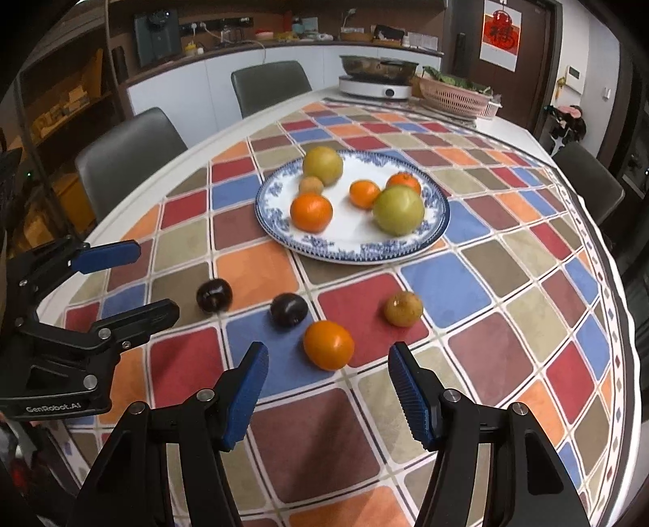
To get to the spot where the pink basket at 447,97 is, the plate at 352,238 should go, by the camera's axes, 0.30 m to the right, 0.46 m up and 0.26 m forward.
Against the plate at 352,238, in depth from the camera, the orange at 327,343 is closer.
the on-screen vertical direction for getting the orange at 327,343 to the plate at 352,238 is up
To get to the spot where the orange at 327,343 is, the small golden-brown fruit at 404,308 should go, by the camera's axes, 0.05 m to the left, 0.02 m down and 0.02 m back.
